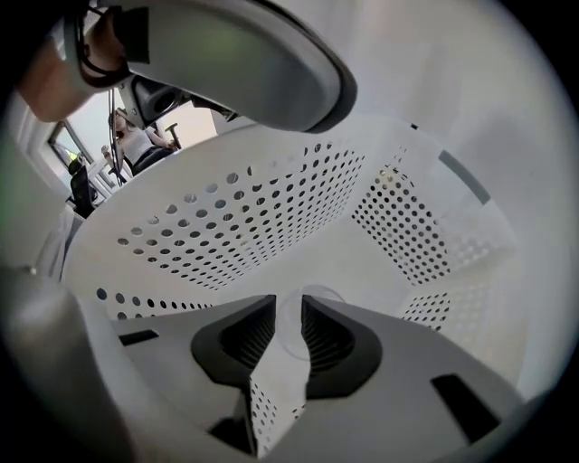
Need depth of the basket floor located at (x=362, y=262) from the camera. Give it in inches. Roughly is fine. 9
